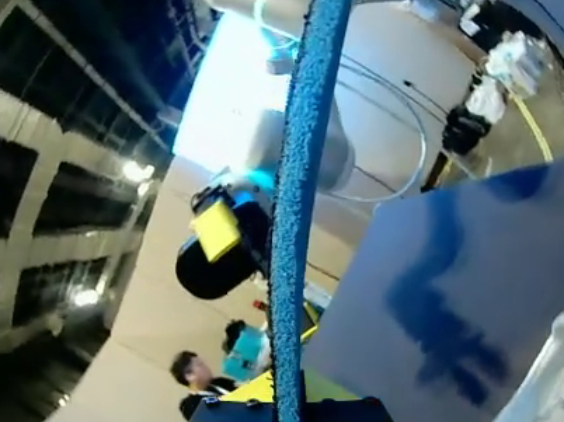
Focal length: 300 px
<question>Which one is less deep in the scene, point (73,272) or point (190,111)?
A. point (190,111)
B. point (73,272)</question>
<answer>A</answer>
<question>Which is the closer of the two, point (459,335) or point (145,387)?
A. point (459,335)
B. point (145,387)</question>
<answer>A</answer>
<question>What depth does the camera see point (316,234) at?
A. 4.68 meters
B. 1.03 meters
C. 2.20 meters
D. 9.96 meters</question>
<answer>C</answer>
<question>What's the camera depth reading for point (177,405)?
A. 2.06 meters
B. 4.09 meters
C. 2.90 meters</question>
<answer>A</answer>
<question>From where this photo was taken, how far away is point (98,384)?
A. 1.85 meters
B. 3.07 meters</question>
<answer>A</answer>
